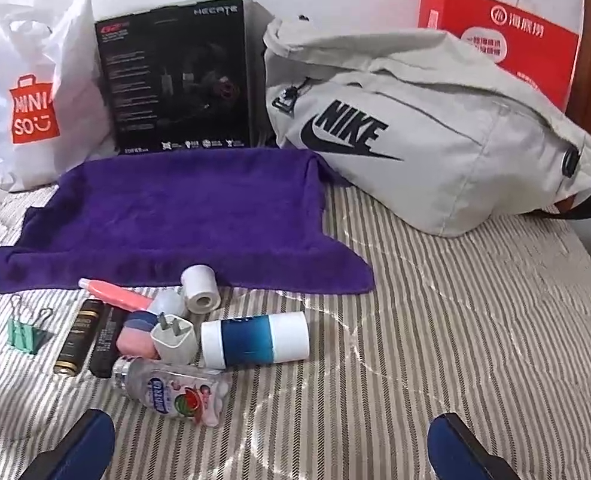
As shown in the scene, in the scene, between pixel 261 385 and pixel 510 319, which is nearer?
pixel 261 385

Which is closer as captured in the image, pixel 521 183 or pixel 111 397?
pixel 111 397

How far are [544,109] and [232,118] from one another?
0.396 metres

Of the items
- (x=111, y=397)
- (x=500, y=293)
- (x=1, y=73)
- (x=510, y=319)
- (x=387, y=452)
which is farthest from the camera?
(x=1, y=73)

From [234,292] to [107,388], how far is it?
0.137 meters

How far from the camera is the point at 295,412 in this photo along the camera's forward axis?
232mm

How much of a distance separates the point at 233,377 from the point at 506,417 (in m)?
0.214

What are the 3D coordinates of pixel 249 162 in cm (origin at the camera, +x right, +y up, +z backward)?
(-5.7, 10.0, -46.5)

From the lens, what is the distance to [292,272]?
30.8 cm

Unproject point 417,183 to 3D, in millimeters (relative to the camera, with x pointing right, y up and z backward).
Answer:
(126, 61, -365)

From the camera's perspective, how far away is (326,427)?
0.223 m

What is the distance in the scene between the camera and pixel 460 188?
34.0 centimetres

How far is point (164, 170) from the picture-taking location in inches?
18.44

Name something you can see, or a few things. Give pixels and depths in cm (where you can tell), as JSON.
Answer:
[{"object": "clear labelled bottle", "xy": [172, 389]}, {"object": "red paper bag", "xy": [504, 39], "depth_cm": 39.2}, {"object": "small white roll", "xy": [200, 289], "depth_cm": 28.9}, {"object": "white Miniso bag", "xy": [37, 93], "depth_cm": 38.8}, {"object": "purple towel", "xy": [181, 219], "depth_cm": 40.2}, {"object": "white plug", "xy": [175, 338], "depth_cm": 25.0}]

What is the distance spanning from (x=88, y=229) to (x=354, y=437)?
36.6cm

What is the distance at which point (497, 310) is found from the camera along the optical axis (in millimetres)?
308

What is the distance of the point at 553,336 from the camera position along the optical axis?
283 millimetres

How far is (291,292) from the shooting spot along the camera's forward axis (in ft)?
1.052
